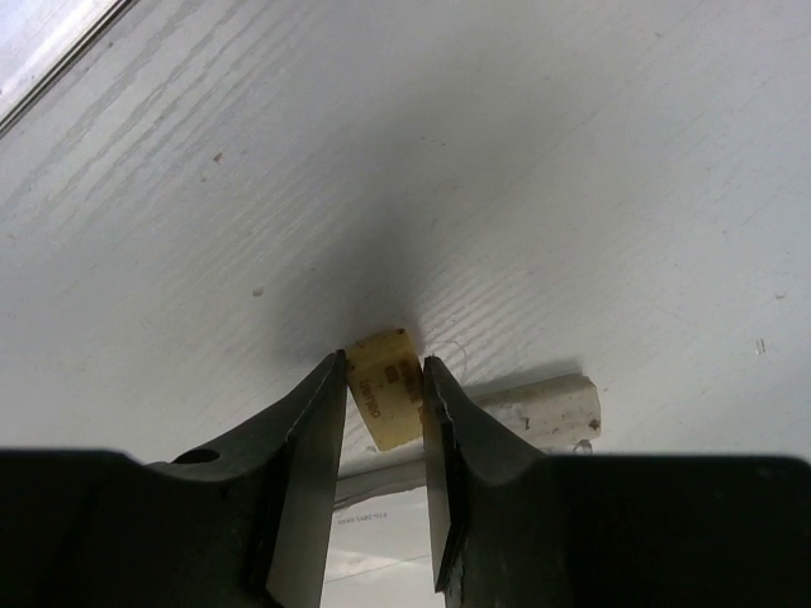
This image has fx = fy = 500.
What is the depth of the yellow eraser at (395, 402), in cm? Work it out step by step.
Actual span ~ 3.4 cm
Opposite edges: (369, 337), (411, 440)
Span in pixels = sqrt((411 - 369)**2 + (440 - 337)**2) = 111 px
Distance = focal length * actual span / span in pixels = 500 * 3.4 / 111 = 15.3 cm
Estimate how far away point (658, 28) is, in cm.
13.4
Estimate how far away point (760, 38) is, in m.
0.139
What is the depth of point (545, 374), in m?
0.167
